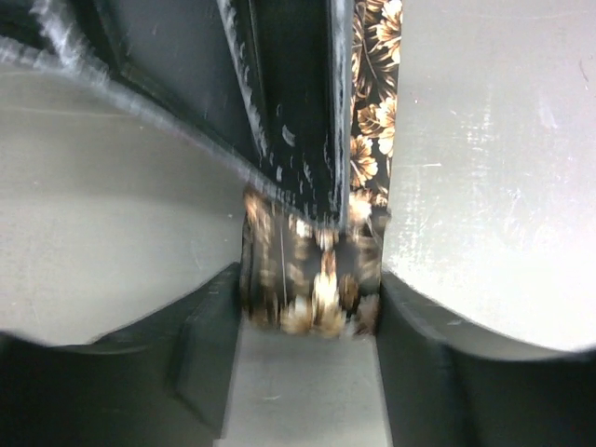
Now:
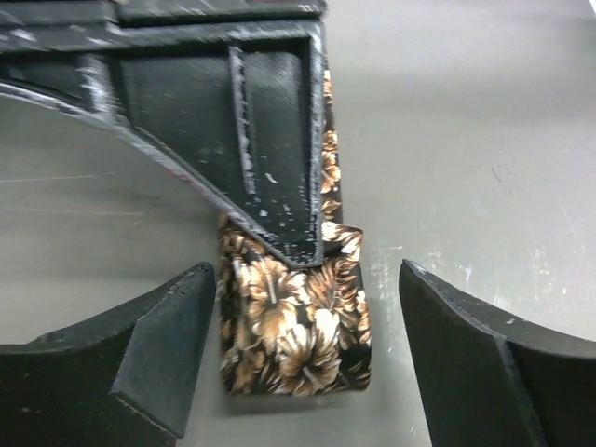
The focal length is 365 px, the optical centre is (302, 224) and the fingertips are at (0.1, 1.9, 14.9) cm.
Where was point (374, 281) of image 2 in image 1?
[402, 203]
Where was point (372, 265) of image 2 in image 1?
[401, 185]
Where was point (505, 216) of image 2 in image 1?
[581, 127]
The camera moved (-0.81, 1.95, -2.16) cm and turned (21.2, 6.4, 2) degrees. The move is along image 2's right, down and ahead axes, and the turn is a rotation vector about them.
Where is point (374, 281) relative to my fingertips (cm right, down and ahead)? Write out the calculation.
Match in image 1: (402, 203)
Lens distortion: small
With the camera's turn undone = (402, 203) rotated by (-21.2, -6.4, -2) degrees = (364, 338)
Disparity in y = 338 - 281 = 57 px
Pixels from centre = 338 - 224 = 114 px
Depth = (focal length * move down - pixels from centre * move ahead) / disparity = (365 * 1.95 - 114 * (-2.16)) / 57 = (711.75 - (-246.24)) / 57 = 957.99 / 57 = 16.8 cm
Right of the camera = (x - centre x) * depth / focal length = (374 - 302) * 16.8 / 365 = 3.3 cm
Down from the camera = (y - centre y) * depth / focal length = (281 - 224) * 16.8 / 365 = 2.6 cm
Offset = (right, down, depth) - fingertips = (3.3, 2.6, 16.8) - (0.1, 1.9, 14.9) = (3.2, 0.7, 1.9) cm
Would closing now pinch that exact spot? no
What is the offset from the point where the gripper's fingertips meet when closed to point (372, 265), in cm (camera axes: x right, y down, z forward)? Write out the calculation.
Match in image 1: (401, 185)
Lens distortion: small
With the camera's turn undone = (401, 185) rotated by (-21.2, -6.4, -2) degrees = (361, 319)
Disparity in y = 319 - 265 = 54 px
Pixels from centre = 319 - 224 = 95 px
Depth = (focal length * move down - pixels from centre * move ahead) / disparity = (365 * 1.95 - 95 * (-2.16)) / 54 = (711.75 - (-205.2)) / 54 = 916.95 / 54 = 17.0 cm
Right of the camera = (x - centre x) * depth / focal length = (372 - 302) * 17.0 / 365 = 3.3 cm
Down from the camera = (y - centre y) * depth / focal length = (265 - 224) * 17.0 / 365 = 1.9 cm
Offset = (right, down, depth) - fingertips = (3.3, 1.9, 17.0) - (0.1, 1.9, 14.9) = (3.2, 0.0, 2.1) cm
Would closing now pinch that exact spot? maybe
